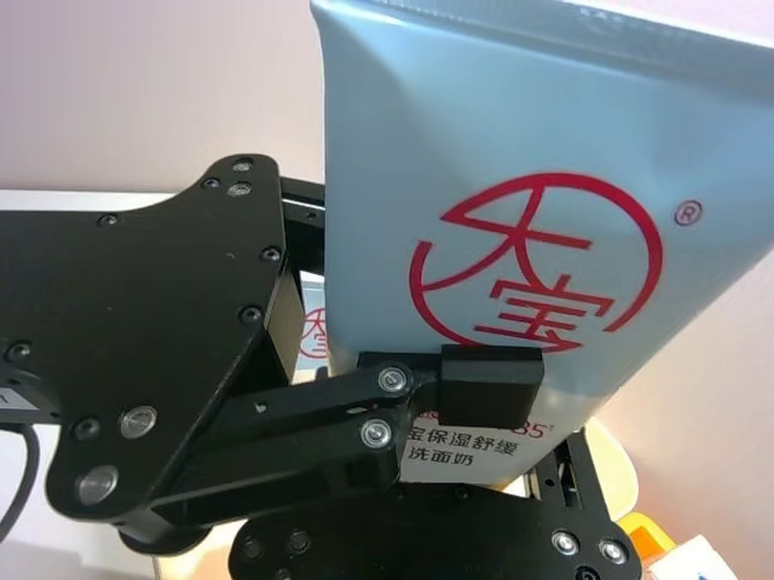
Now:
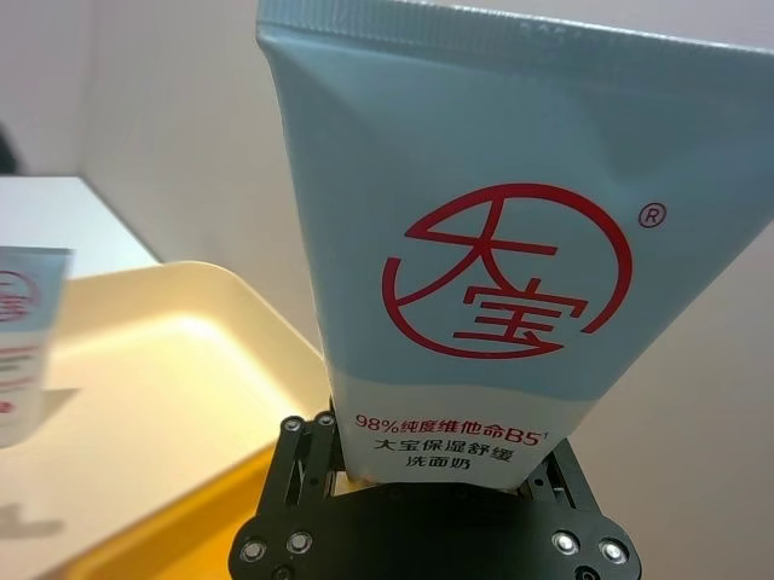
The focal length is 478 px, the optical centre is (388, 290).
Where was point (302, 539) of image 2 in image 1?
moved
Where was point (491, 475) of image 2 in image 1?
moved
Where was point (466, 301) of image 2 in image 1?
moved
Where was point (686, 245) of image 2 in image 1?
moved
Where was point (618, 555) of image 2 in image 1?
on the gripper
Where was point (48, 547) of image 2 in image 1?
out of view
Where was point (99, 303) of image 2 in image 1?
hidden
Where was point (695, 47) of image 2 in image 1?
on the gripper
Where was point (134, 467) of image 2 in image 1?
hidden
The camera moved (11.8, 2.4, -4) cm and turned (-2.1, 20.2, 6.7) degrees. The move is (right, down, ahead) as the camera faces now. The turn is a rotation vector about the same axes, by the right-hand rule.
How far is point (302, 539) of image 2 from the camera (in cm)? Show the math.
Match in image 1: it moved, so can't triangulate
Depth by eye ~ 10.9 cm
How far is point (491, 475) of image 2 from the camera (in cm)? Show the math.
Match in image 1: it moved, so can't triangulate
Depth by eye ~ 11.6 cm
